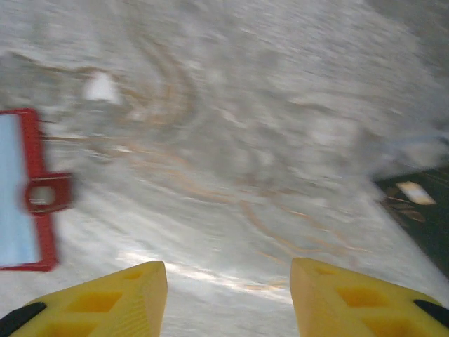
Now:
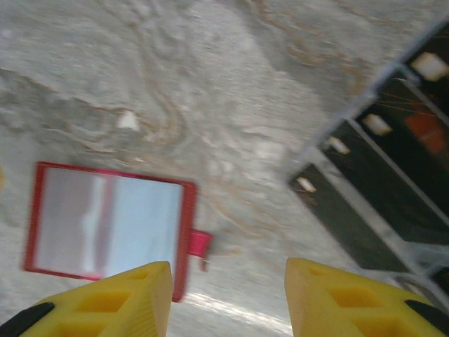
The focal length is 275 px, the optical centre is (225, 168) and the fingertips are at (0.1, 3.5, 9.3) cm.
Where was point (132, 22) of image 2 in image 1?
out of view
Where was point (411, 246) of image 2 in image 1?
out of view
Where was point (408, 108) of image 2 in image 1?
out of view
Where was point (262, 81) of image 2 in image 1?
[321, 17]
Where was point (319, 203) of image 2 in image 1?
[426, 221]
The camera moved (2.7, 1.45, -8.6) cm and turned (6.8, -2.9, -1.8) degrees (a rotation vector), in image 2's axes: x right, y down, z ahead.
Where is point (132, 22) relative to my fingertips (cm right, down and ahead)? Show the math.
In image 1: out of view, so can't triangulate
Depth ≈ 25.7 cm
Right of the camera ≈ -8.8 cm
Down from the camera ≈ -13.9 cm
From the fingertips = (right, down, depth) - fingertips = (-8.8, -13.9, 25.7) - (0.1, 3.5, 9.3) = (-8.9, -17.4, 16.4) cm
Is that point where the fingertips would close? no
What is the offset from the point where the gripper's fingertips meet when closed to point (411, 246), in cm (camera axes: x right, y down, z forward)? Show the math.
In image 1: out of view, so can't triangulate
Depth ≈ 16.2 cm
Right of the camera ≈ 11.1 cm
Down from the camera ≈ 4.7 cm
From the fingertips = (right, down, depth) - fingertips = (11.1, 4.7, 16.2) - (0.1, 3.5, 9.3) = (11.0, 1.2, 6.9) cm
Is that point where the fingertips would close? no
